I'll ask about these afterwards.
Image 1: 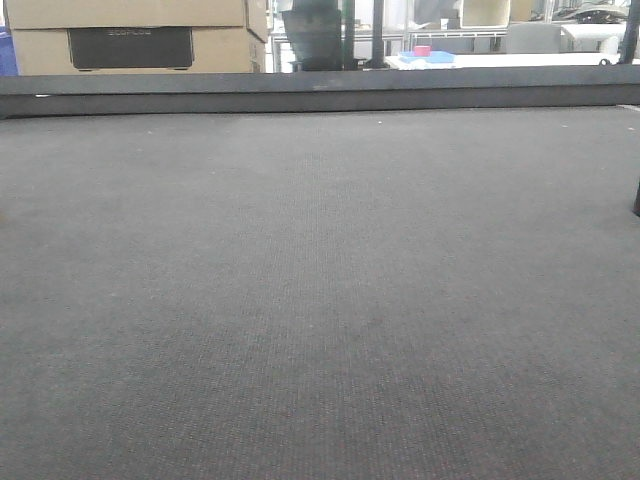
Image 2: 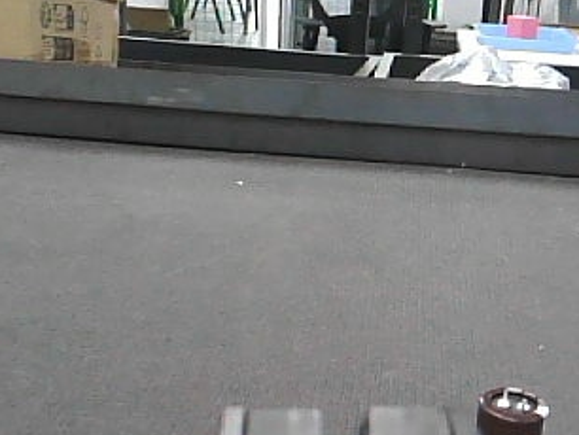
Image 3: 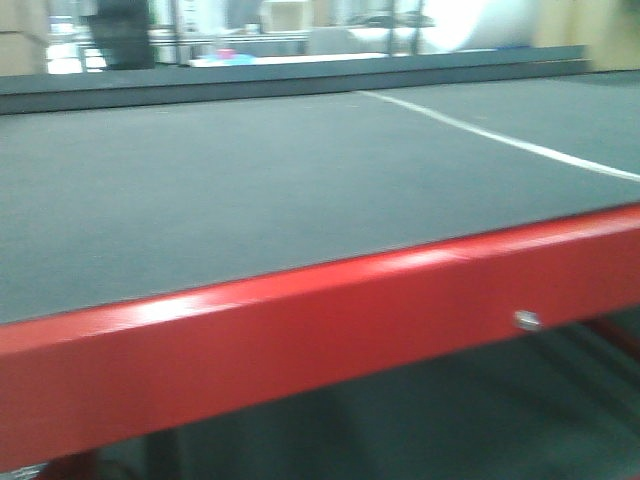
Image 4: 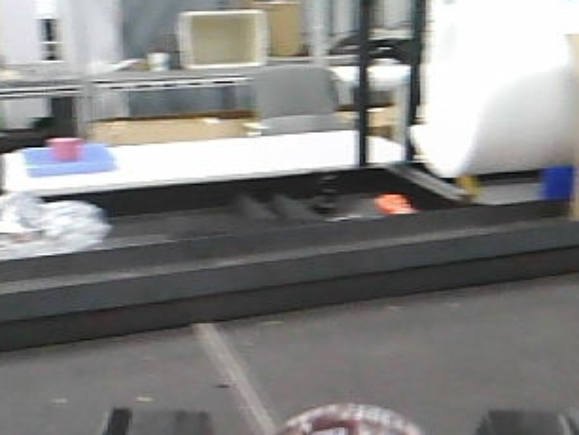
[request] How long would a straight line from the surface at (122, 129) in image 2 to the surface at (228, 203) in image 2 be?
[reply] 23.5 cm
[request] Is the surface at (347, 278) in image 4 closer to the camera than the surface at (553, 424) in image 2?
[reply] no
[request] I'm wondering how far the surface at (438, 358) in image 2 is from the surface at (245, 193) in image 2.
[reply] 33.6 cm
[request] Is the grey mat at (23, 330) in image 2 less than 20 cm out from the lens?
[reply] no
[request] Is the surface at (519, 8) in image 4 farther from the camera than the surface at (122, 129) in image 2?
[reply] yes
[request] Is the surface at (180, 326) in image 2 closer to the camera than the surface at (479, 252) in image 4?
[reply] yes
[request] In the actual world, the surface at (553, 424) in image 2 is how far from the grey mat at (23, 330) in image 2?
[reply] 29.4 cm
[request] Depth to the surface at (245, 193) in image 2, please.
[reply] 81.9 cm
